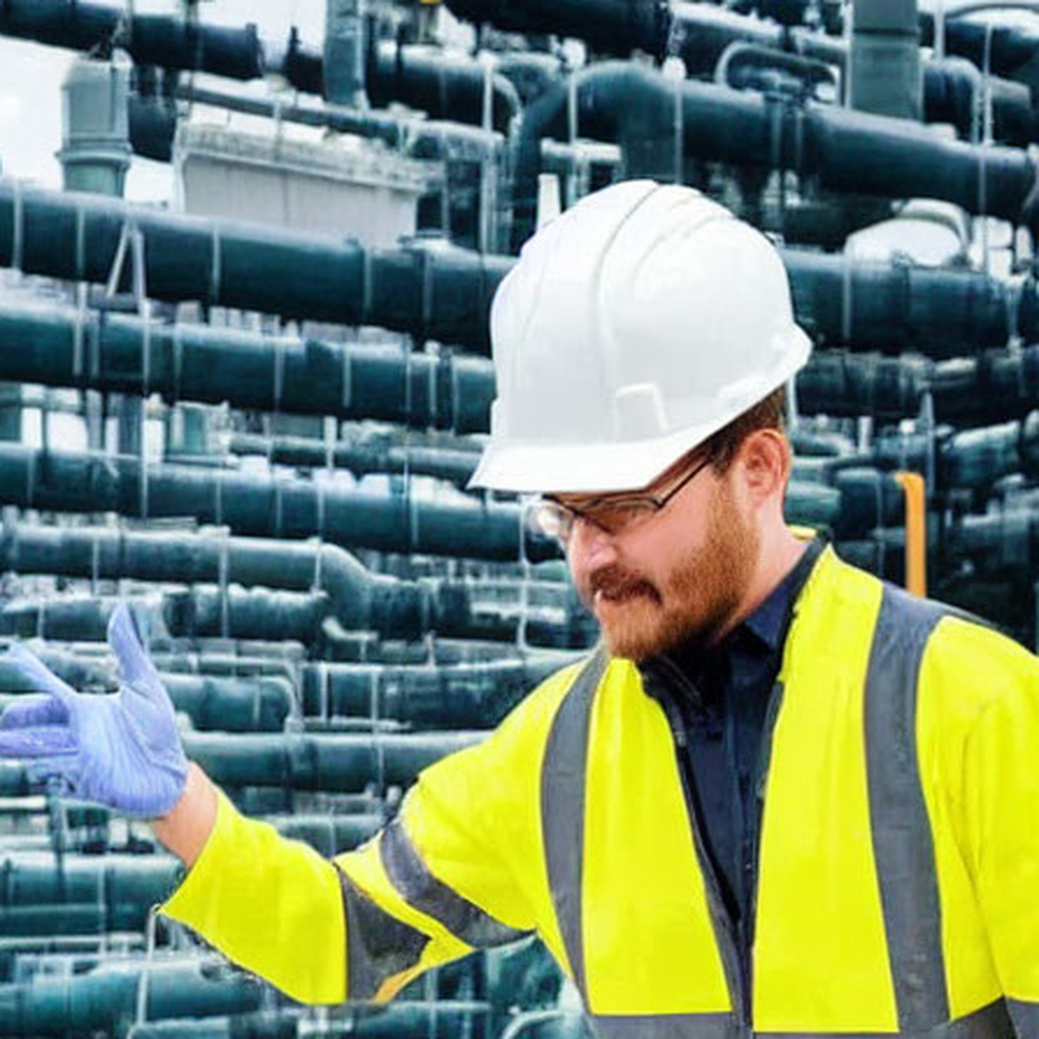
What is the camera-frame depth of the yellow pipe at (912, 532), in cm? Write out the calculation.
Edges: (909, 470), (921, 596)
Physical size across the view: about 40.2 cm
Apparent size = sqrt((921 - 909)^2 + (596 - 470)^2) = 127 px
Focal length: about 2140 px
Depth = focal length * physical size / apparent size = 2140 * 40.2 / 127 = 677.4 cm
